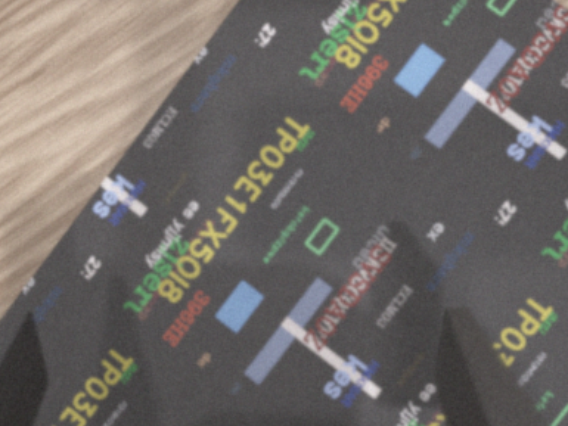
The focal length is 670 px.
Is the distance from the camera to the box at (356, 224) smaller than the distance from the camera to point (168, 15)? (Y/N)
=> Y.
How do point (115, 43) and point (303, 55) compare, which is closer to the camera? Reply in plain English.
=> Point (303, 55) is closer.
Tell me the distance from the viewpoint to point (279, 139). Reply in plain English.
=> Approximately 6.2 inches.
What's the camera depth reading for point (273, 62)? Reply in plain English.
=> About 6.2 inches from the camera.
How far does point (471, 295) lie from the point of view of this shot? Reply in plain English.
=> Looks like 6.1 inches.
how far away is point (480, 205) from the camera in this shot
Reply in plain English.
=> Approximately 6.1 inches.
